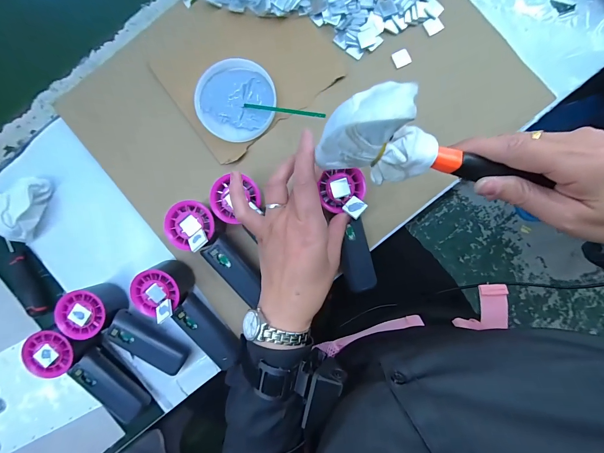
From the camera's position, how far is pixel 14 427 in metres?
0.39

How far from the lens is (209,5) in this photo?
1.233 ft

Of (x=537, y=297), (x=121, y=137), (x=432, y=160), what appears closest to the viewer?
(x=432, y=160)

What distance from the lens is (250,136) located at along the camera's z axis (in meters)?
0.37

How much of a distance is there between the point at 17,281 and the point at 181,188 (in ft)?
0.79

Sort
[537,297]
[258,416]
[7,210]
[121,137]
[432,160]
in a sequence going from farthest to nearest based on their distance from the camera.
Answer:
[537,297] > [121,137] > [7,210] > [258,416] > [432,160]

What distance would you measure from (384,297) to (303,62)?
0.35 m

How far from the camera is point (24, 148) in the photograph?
39.5 centimetres

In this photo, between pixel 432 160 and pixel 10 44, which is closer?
pixel 432 160

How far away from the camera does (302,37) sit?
37.5 centimetres

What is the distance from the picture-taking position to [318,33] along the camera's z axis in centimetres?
37.4

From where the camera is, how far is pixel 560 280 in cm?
104.5

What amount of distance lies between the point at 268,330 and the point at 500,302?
277mm

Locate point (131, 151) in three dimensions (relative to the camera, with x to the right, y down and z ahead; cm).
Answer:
(-24.4, -10.8, 41.0)

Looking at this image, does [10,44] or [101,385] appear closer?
[101,385]

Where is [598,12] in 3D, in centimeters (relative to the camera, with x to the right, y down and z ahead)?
(38.2, -27.6, 37.0)

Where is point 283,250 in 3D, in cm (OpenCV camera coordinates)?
(-1.7, 2.2, 26.2)

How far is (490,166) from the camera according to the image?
0.735ft

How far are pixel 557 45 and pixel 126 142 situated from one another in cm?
59.1

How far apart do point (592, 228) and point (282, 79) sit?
345 millimetres

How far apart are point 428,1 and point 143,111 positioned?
41.9 centimetres

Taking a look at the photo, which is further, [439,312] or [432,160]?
[439,312]

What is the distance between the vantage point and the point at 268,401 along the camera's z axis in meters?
0.27
